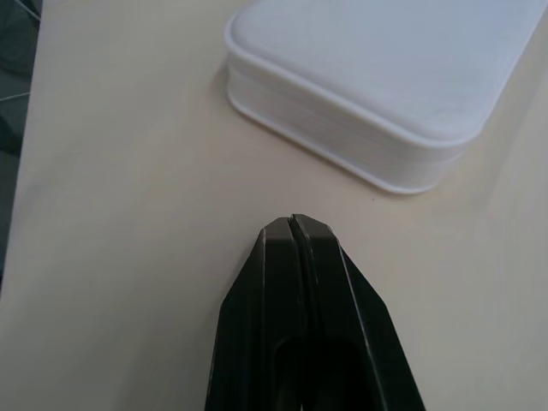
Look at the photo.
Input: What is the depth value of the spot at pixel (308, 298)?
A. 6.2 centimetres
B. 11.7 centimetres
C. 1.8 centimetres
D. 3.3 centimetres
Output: A
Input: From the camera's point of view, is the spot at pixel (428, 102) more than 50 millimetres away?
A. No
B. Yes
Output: B
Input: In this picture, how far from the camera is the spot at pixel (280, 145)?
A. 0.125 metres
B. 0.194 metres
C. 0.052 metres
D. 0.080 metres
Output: A
